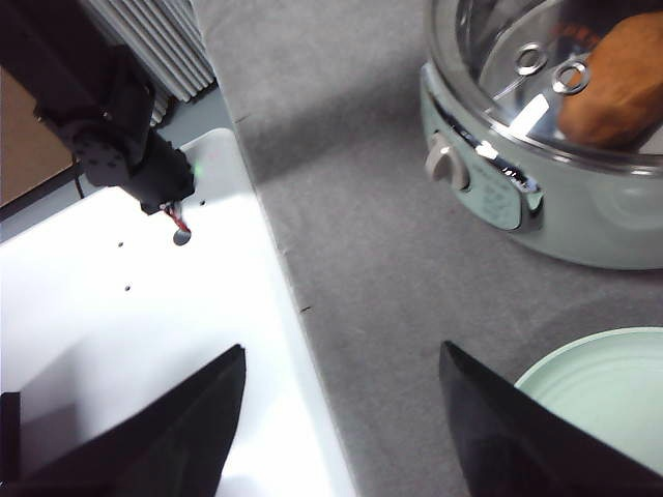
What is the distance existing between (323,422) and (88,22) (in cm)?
33.5

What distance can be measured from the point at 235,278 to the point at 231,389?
313 millimetres

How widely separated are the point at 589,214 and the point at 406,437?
0.613 ft

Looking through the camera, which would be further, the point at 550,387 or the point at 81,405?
the point at 81,405

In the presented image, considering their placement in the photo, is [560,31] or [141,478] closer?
[141,478]

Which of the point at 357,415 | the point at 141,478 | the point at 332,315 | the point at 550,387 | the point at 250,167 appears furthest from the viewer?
the point at 250,167

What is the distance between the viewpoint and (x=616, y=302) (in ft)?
1.029

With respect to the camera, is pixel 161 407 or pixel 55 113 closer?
pixel 161 407

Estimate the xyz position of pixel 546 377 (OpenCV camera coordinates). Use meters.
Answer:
(0.128, 0.081, 0.294)

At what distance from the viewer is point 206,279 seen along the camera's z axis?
424 mm

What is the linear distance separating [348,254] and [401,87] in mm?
170

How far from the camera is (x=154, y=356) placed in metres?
0.409

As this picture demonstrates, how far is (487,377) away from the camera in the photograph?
0.341 feet

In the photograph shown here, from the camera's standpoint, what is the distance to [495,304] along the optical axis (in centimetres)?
33.8

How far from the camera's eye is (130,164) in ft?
1.288

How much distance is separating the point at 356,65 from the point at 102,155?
0.250 m

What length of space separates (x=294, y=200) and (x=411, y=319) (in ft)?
0.510

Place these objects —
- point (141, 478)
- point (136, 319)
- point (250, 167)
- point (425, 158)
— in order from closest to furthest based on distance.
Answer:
point (141, 478), point (425, 158), point (136, 319), point (250, 167)

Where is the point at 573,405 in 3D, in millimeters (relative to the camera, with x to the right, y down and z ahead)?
(144, 98, 292)

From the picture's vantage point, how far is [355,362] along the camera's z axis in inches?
13.92

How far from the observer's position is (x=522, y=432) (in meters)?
0.081

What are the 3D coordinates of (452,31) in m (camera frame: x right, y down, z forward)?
(0.066, -0.128, 0.280)

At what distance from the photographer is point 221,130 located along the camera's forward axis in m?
0.490
